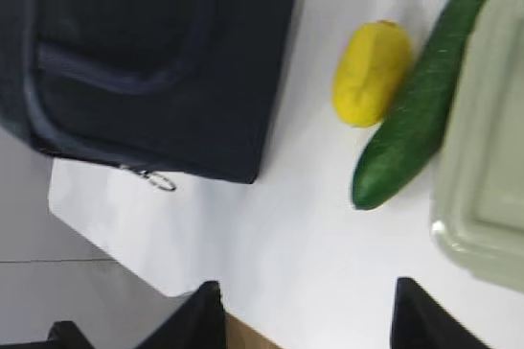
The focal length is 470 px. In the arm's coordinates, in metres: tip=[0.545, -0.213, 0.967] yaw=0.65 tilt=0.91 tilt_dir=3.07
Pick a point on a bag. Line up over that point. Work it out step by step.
Bag: pixel (141, 86)
Going straight down, the gripper lands at: (498, 292)
Error right in the picture ≈ -0.195 m
Error up in the picture ≈ 0.129 m
Picture right, in the arm's axes = (cos(yaw), sin(yaw)) = (cos(0.65), sin(0.65)) = (0.796, 0.605)
Picture up, in the arm's axes = (-sin(yaw), cos(yaw)) = (-0.605, 0.796)
Move = error right * picture right + error up * picture up = -0.195 * (0.796, 0.605) + 0.129 * (-0.605, 0.796) = (-0.233, -0.015) m
Target = tip + move = (0.545, -0.213) + (-0.233, -0.015) = (0.312, -0.228) m
Length of the move = sqrt((-0.233)^2 + (-0.015)^2) = 0.233 m
Lined up to begin with (within 0.02 m)? 0.233 >= 0.02, so no
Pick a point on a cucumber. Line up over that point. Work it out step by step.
Cucumber: pixel (409, 136)
Going straight down, the gripper lands at: (498, 292)
Error right in the picture ≈ -0.053 m
Error up in the picture ≈ 0.088 m
Picture right, in the arm's axes = (cos(yaw), sin(yaw)) = (cos(0.65), sin(0.65)) = (0.796, 0.605)
Picture up, in the arm's axes = (-sin(yaw), cos(yaw)) = (-0.605, 0.796)
Move = error right * picture right + error up * picture up = -0.053 * (0.796, 0.605) + 0.088 * (-0.605, 0.796) = (-0.095, 0.038) m
Target = tip + move = (0.545, -0.213) + (-0.095, 0.038) = (0.450, -0.175) m
Length of the move = sqrt((-0.095)^2 + 0.038^2) = 0.102 m
Lined up to begin with (within 0.02 m)? 0.102 >= 0.02, so no
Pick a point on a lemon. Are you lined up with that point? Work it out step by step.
Lemon: pixel (377, 58)
Going straight down, the gripper lands at: (498, 292)
Error right in the picture ≈ -0.073 m
Error up in the picture ≈ 0.142 m
Picture right, in the arm's axes = (cos(yaw), sin(yaw)) = (cos(0.65), sin(0.65)) = (0.796, 0.605)
Picture up, in the arm's axes = (-sin(yaw), cos(yaw)) = (-0.605, 0.796)
Move = error right * picture right + error up * picture up = -0.073 * (0.796, 0.605) + 0.142 * (-0.605, 0.796) = (-0.144, 0.069) m
Target = tip + move = (0.545, -0.213) + (-0.144, 0.069) = (0.401, -0.144) m
Length of the move = sqrt((-0.144)^2 + 0.069^2) = 0.160 m
Lined up (within 0.02 m)? 0.160 >= 0.02, so no
